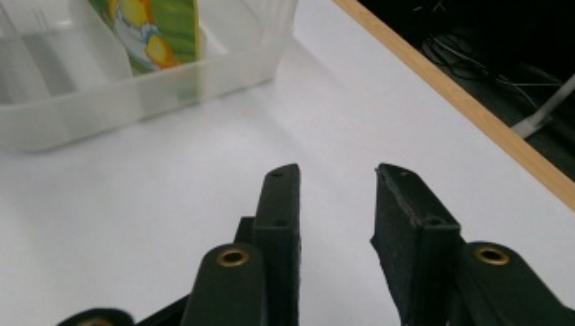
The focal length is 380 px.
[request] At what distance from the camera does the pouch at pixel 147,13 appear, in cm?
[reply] Depth: 24.0 centimetres.
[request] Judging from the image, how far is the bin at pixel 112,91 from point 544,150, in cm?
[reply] I get 164.5 centimetres.
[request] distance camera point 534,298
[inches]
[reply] The camera is 2.2 inches from point 534,298.
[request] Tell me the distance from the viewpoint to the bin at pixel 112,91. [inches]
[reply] Maybe 9.5 inches.
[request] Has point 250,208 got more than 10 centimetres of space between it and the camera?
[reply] Yes
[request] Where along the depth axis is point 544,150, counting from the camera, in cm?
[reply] It's about 144.1 centimetres away.
